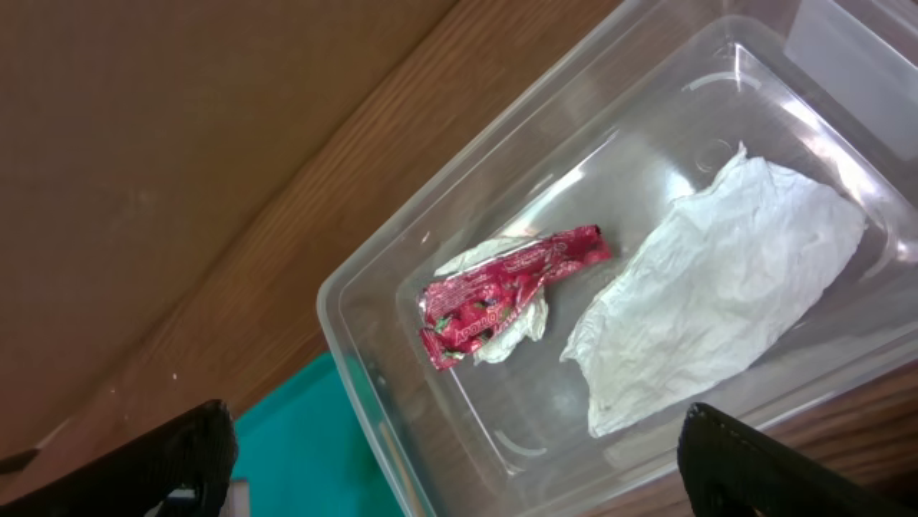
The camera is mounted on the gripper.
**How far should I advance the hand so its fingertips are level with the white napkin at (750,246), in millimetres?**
Roughly 172 mm ahead of the tips.

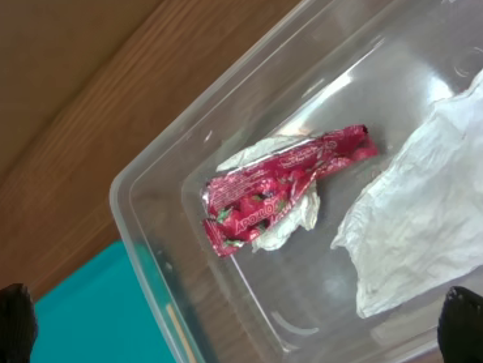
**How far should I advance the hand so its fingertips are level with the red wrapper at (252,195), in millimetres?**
Roughly 204 mm ahead of the tips.

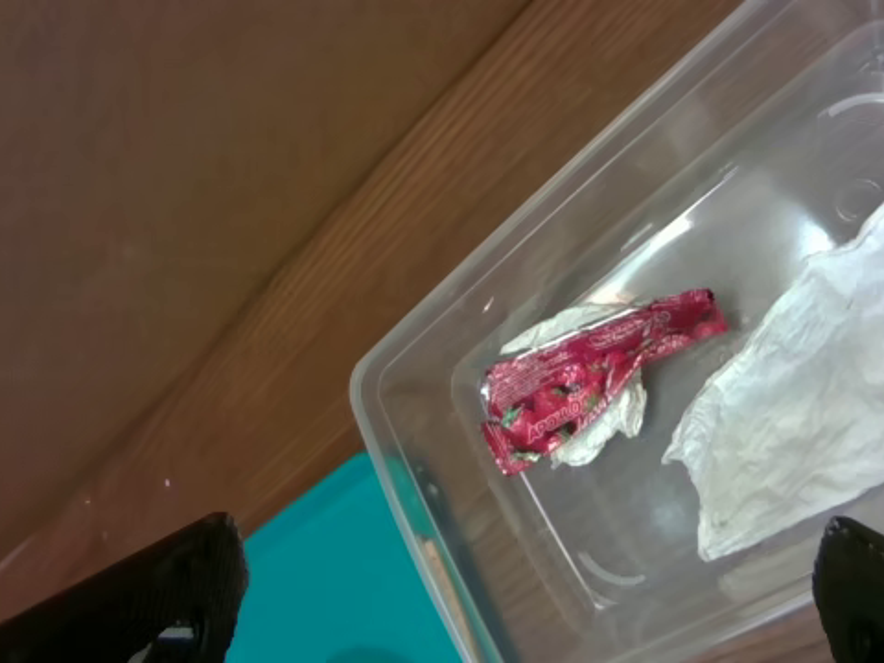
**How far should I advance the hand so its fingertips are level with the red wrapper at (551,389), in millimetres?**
Roughly 201 mm ahead of the tips.

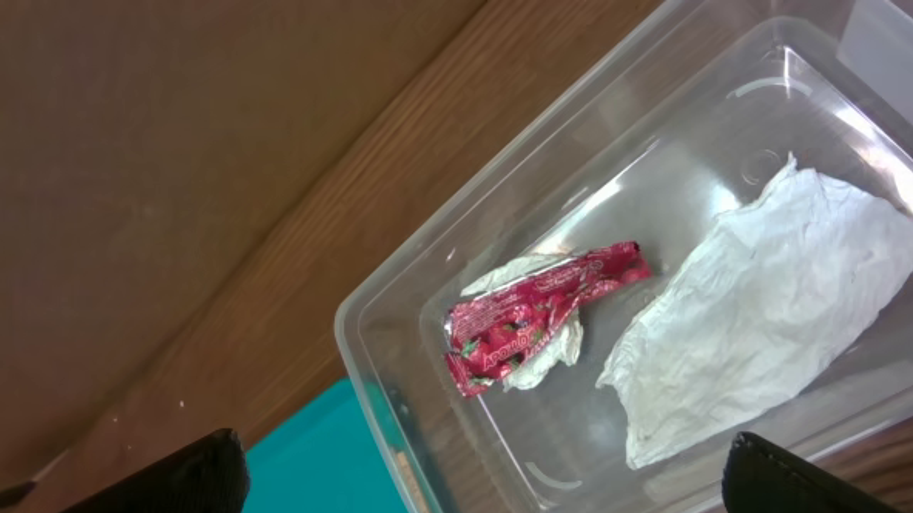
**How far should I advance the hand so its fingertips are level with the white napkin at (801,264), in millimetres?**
Roughly 171 mm ahead of the tips.

